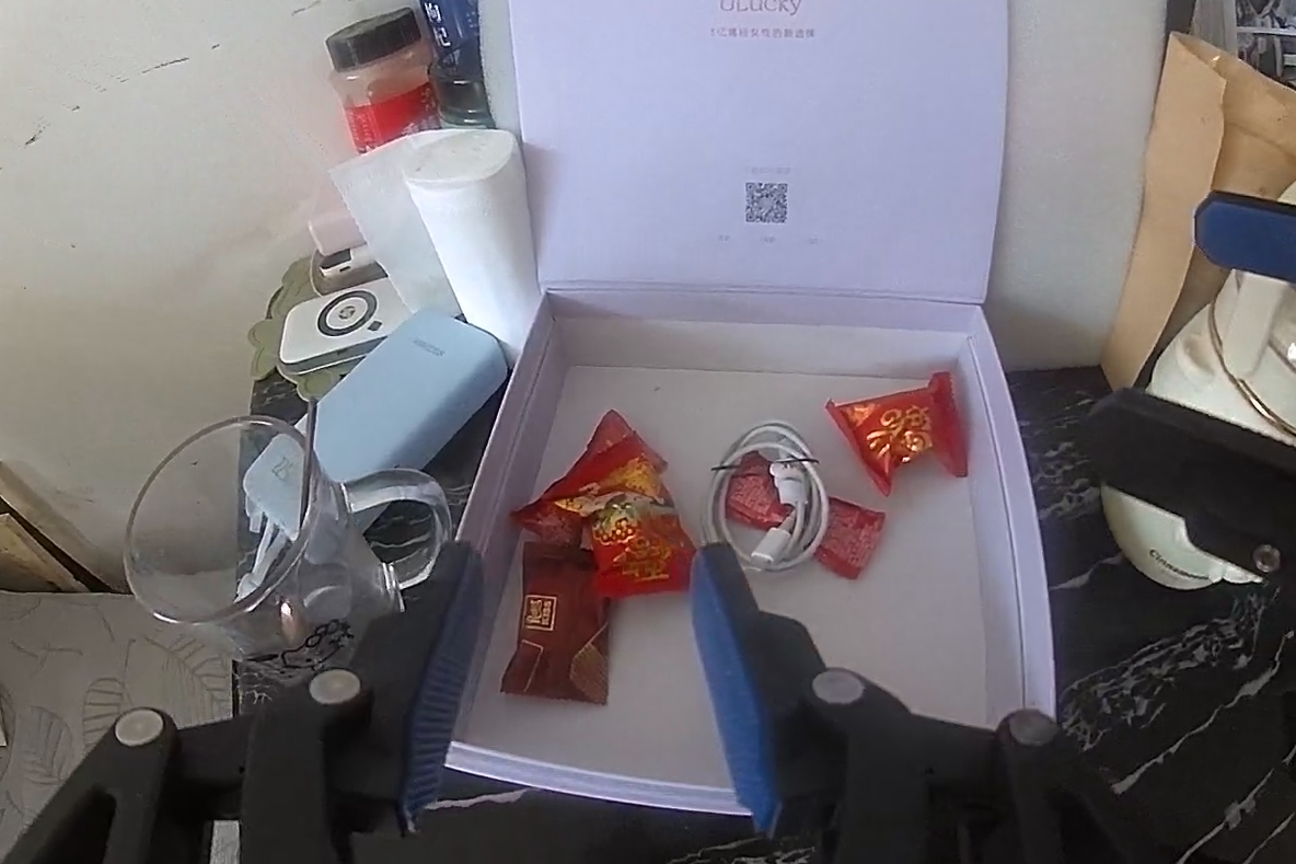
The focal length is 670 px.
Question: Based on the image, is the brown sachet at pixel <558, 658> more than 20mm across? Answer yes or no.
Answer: Yes.

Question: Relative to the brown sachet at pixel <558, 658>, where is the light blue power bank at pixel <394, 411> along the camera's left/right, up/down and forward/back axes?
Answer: Left 88mm, up 94mm, forward 85mm.

